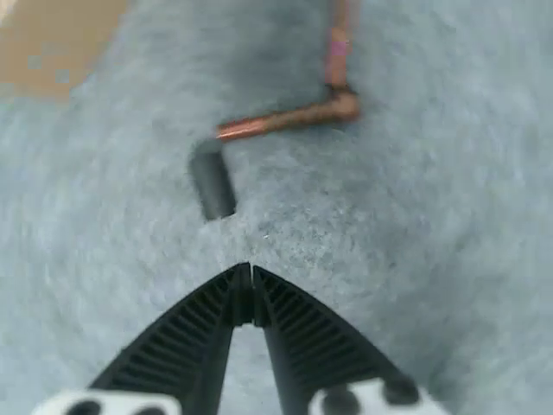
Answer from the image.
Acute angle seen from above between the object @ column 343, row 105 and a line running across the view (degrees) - 9°
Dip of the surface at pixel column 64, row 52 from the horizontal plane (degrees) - 88°
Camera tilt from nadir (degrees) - 11°
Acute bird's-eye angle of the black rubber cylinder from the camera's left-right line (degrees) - 75°
